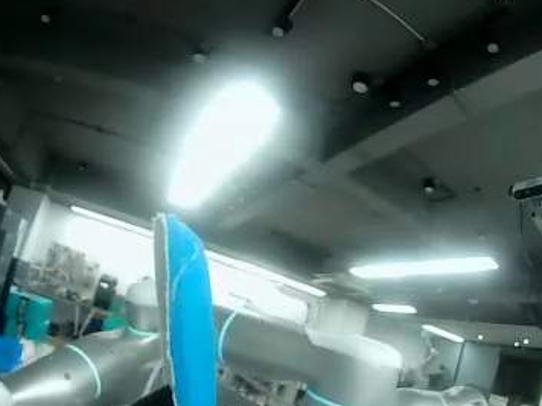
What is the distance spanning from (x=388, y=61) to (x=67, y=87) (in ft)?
10.880

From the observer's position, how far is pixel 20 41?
222.2 cm

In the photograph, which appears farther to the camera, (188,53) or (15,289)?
(188,53)

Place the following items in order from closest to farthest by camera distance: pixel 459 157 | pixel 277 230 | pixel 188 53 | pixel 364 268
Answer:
1. pixel 188 53
2. pixel 459 157
3. pixel 364 268
4. pixel 277 230

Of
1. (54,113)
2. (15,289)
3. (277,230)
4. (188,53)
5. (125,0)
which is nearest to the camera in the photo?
(15,289)

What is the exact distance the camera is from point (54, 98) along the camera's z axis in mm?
3274

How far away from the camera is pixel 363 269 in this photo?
15.298 feet

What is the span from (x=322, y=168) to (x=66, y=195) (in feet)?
15.371

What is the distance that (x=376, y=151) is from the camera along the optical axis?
2722 mm

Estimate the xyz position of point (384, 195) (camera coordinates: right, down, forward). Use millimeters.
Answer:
(1335, -134, 3631)

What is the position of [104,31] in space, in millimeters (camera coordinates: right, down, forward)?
(-1314, -1608, 2279)

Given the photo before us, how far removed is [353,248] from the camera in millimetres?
5626

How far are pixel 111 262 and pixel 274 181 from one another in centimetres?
371.2

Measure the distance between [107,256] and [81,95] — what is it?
11.526 feet

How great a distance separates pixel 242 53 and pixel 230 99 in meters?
0.596

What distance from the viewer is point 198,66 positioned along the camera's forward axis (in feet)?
8.670

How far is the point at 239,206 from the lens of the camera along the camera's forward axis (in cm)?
497.4

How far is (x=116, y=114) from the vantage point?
11.562ft

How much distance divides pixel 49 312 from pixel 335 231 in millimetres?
4361

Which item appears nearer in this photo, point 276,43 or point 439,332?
point 276,43

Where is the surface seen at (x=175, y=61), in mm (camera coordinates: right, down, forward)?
(-766, -1308, 2621)

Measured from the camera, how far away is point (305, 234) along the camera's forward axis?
5.684 metres

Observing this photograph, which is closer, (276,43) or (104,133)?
(276,43)
